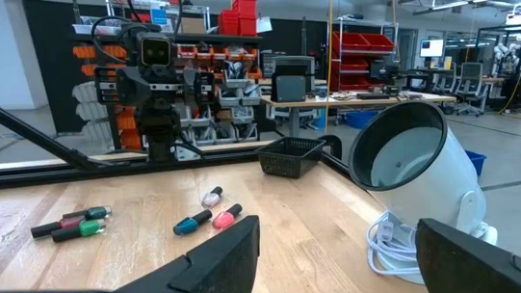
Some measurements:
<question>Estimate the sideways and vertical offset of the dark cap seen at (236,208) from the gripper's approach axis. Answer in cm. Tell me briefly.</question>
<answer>The gripper should go 12.0 cm left and 16.7 cm down.</answer>
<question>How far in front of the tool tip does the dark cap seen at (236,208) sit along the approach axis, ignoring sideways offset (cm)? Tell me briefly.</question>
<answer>35.0 cm or so.</answer>
